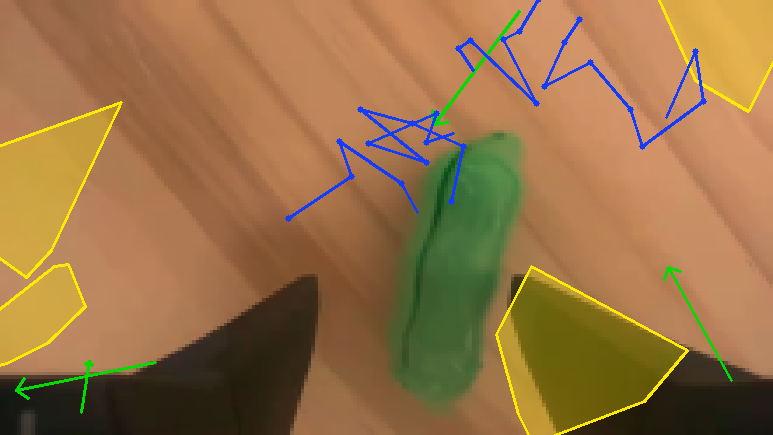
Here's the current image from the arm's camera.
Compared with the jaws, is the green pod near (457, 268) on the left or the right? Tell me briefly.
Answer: Right!
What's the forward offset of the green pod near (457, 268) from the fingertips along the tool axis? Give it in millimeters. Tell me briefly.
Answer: The green pod near (457, 268): 5 mm.
